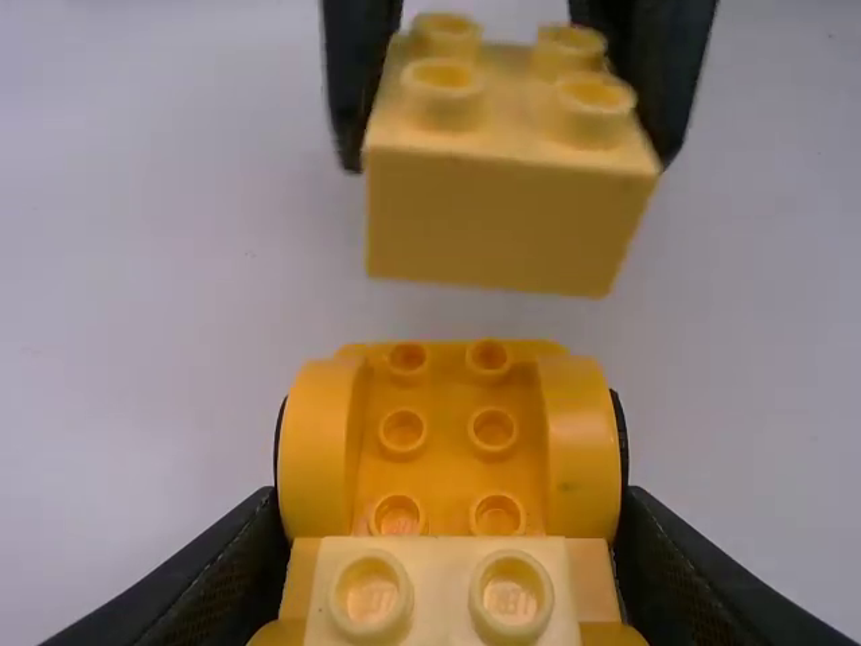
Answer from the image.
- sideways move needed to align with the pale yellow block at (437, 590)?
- 0.1 cm left
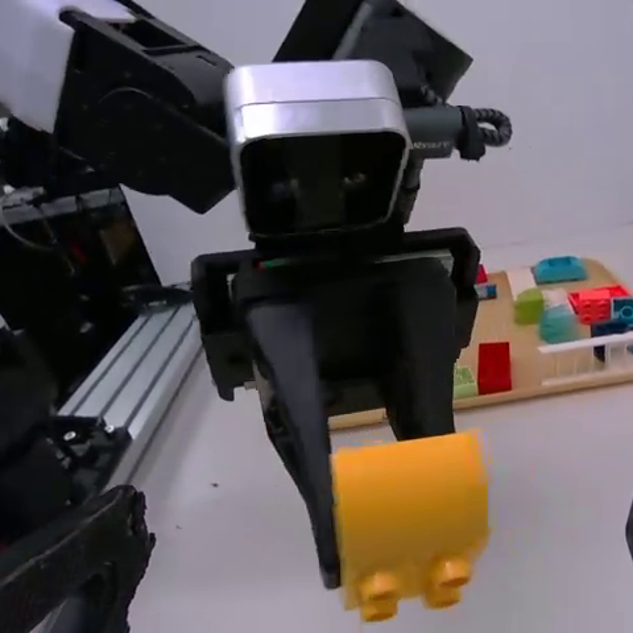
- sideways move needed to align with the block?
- 0.5 cm right
